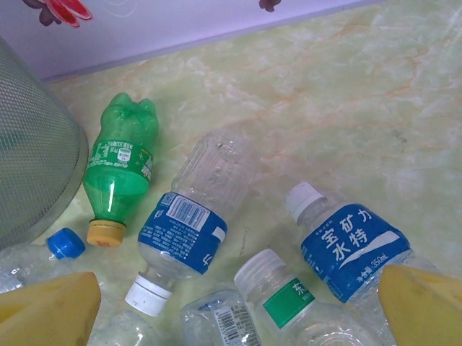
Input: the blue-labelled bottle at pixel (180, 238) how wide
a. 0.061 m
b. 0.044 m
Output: a
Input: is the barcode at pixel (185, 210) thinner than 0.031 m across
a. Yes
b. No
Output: a
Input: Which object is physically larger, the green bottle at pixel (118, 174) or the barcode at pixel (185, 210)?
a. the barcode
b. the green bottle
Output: b
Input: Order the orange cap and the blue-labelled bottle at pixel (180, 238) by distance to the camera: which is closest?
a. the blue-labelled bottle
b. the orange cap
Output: a
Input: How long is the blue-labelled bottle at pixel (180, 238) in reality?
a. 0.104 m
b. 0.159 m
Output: b
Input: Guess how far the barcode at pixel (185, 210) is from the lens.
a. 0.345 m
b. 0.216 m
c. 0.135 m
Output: b
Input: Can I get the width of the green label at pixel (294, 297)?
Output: 0.018 m
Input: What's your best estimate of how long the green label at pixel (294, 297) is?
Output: 0.031 m
